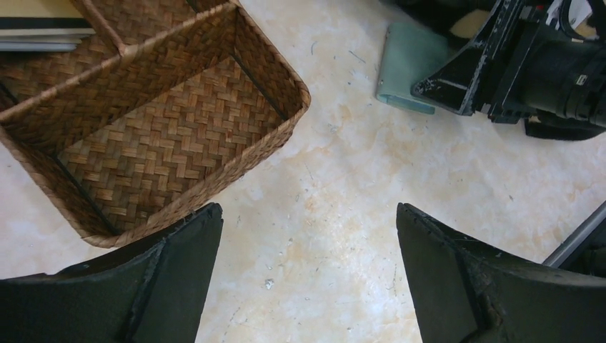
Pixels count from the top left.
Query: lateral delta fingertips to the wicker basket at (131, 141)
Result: Left 0.160 meters.
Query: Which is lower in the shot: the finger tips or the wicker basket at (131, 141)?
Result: The finger tips.
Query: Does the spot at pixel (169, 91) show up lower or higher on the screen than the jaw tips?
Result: Higher.
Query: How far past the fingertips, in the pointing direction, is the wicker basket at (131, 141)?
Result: About 0.119 meters.
